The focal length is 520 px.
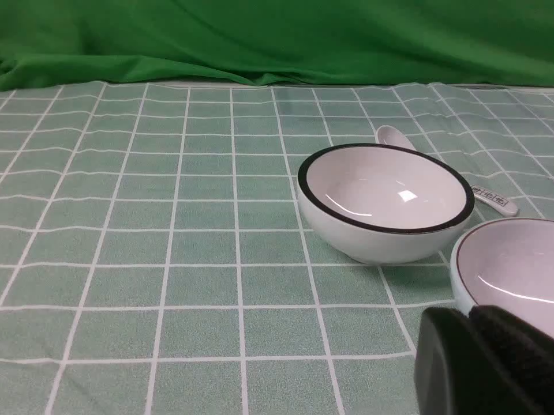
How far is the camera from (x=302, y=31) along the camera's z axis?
61.0 cm

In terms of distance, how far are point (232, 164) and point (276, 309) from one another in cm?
17.9

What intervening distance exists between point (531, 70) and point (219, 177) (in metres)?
0.45

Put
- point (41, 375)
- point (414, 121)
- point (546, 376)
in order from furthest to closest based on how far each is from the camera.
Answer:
point (414, 121) > point (41, 375) > point (546, 376)

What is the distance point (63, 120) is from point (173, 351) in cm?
31.7

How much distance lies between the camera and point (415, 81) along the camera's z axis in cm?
64.5

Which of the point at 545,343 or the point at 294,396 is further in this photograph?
the point at 294,396

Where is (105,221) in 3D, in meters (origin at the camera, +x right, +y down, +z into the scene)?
(-0.125, 0.010, 0.376)

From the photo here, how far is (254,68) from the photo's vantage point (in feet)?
2.04

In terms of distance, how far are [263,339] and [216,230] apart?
0.353 ft

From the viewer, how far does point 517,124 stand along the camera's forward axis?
0.57 m

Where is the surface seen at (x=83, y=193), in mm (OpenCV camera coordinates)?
(-151, -11, 404)

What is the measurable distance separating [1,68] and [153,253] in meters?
0.36

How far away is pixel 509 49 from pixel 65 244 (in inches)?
22.31

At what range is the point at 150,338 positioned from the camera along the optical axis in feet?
0.95

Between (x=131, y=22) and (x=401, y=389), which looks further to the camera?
(x=131, y=22)

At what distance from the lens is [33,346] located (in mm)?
279

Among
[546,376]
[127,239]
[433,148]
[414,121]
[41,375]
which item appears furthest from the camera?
[414,121]

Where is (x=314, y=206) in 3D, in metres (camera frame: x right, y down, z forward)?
(0.023, -0.001, 0.316)

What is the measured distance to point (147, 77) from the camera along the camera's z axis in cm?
59.8

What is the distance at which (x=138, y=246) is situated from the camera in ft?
1.17

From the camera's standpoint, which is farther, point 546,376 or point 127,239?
point 127,239

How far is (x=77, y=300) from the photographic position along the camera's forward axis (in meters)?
0.31
